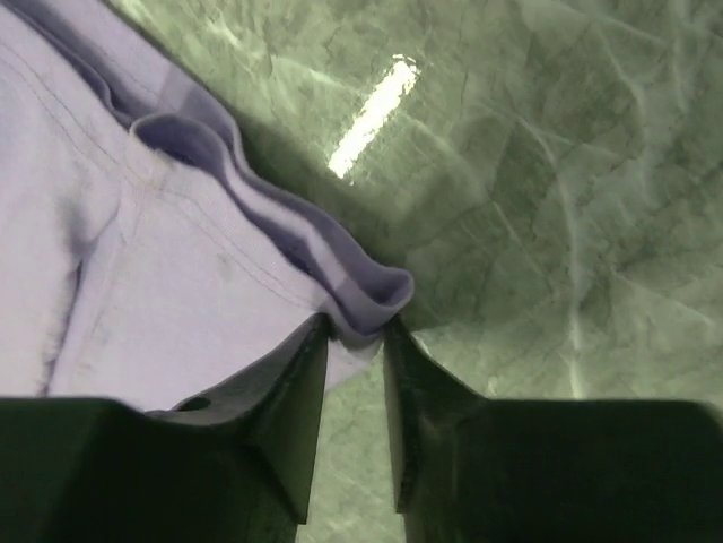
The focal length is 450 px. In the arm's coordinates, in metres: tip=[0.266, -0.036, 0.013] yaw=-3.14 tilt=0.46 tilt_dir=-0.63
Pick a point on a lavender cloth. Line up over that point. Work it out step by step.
Lavender cloth: at (184, 246)
Spot straight below the gripper: (354, 324)
Offset right in the picture ≈ -0.066 m
Offset up in the picture ≈ 0.017 m
Picture right, in the arm's axes = (cos(yaw), sin(yaw)) = (cos(-3.14), sin(-3.14)) = (-1.000, -0.002)
Picture up, in the arm's axes = (-sin(yaw), cos(yaw)) = (0.002, -1.000)
Move = offset right * picture right + offset up * picture up = -0.066 * (-1.000, -0.002) + 0.017 * (0.002, -1.000) = (0.066, -0.017) m
Goal = tip + move = (0.266, -0.036) + (0.066, -0.017) = (0.332, -0.053) m
Distance to move = sqrt(0.066^2 + (-0.017)^2) = 0.068 m
Lined up before moving (within 0.02 m)? 0.068 >= 0.02, so no
